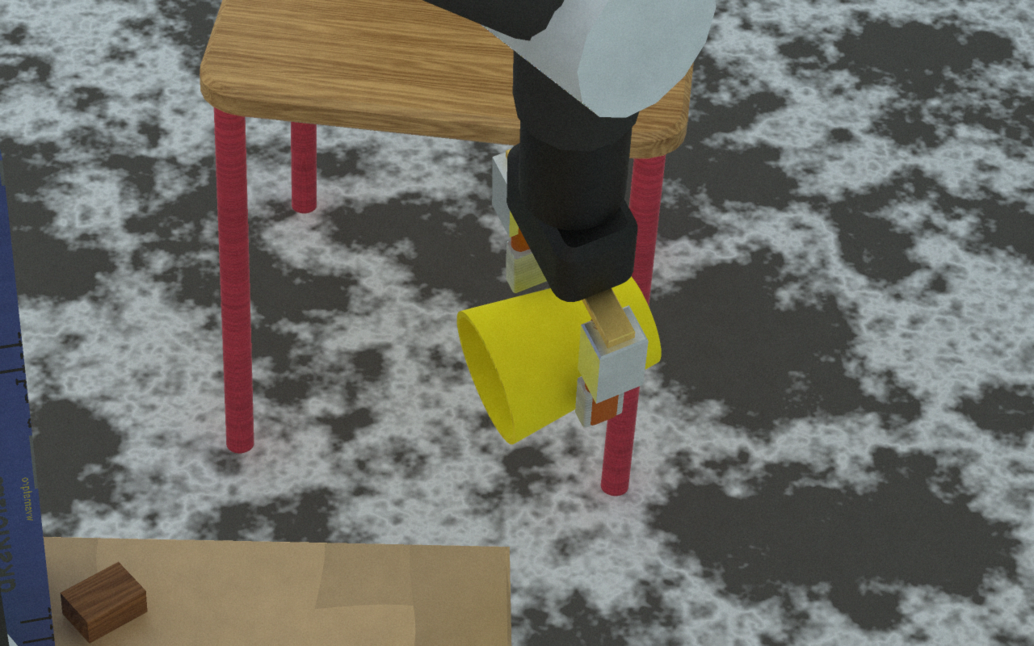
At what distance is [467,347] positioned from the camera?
1215mm

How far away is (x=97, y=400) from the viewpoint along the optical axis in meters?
2.652

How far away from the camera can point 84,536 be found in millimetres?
2512

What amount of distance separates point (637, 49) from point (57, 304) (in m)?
1.905

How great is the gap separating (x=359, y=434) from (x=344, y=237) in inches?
12.13

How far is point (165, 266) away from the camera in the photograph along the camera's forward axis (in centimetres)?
281.0

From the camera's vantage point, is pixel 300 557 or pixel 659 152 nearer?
pixel 300 557

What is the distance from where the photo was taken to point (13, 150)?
2.943 meters

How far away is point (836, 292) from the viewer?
9.290 feet

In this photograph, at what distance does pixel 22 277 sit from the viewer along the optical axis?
2785mm

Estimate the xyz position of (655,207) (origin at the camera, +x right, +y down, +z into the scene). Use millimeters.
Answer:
(125, -105, 2339)

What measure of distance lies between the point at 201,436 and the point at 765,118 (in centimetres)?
83.1

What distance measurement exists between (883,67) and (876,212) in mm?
279

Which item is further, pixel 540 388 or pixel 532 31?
pixel 540 388

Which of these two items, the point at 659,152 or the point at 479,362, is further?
the point at 659,152

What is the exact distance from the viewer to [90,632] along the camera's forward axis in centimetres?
119.4

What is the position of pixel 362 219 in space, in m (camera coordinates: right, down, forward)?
(-0.172, -0.116, 2.884)

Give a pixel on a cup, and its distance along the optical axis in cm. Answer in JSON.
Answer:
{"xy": [535, 355], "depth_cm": 116.4}
